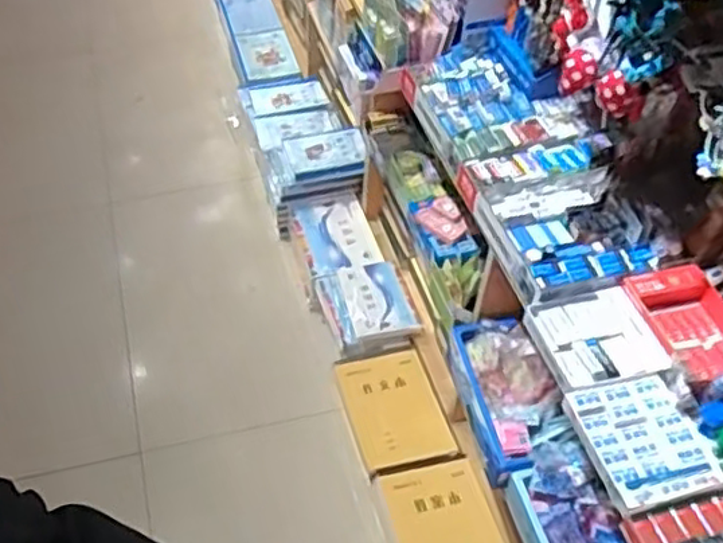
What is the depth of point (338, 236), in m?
1.866
